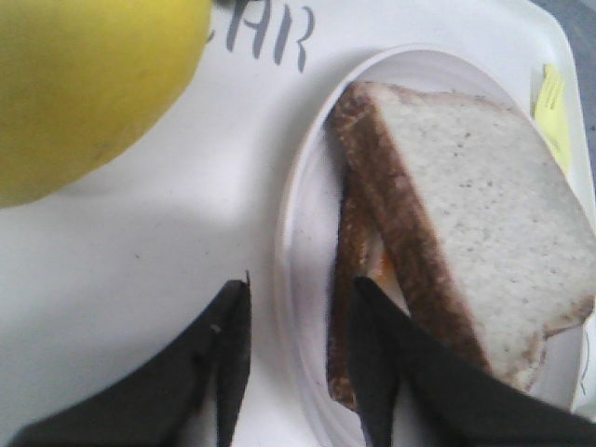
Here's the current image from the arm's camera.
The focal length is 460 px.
In the actual world, the round white plate located at (303, 242) is how far from the tray located at (140, 251) (mm)? Reply in plain English.
Answer:
Around 63 mm.
how far away is the pale yellow fork located at (552, 102) from the yellow lemon located at (84, 84)
In mm, please. Reply in plain English.
Answer:
Just about 325 mm.
What's the range from the camera to the yellow lemon located at (84, 84) (mm)? Reply in plain English.
Answer:
Somewhere near 93 mm.
